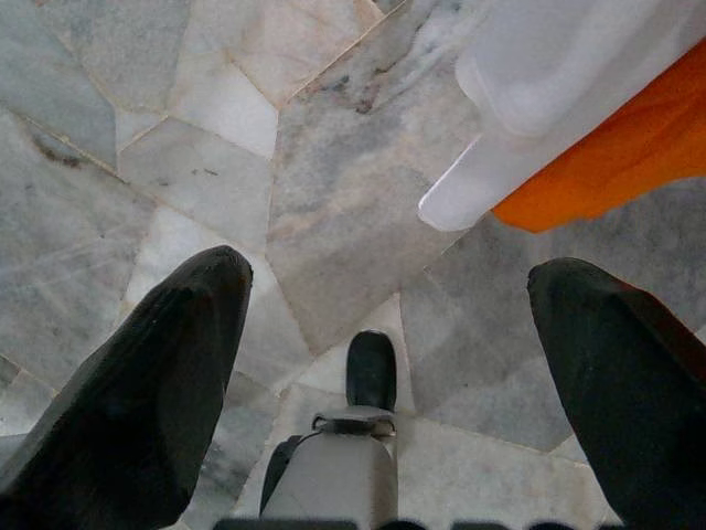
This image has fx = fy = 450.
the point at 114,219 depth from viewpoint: 0.671 metres
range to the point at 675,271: 0.630 metres
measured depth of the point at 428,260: 0.649 metres
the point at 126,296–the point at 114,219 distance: 0.117 metres
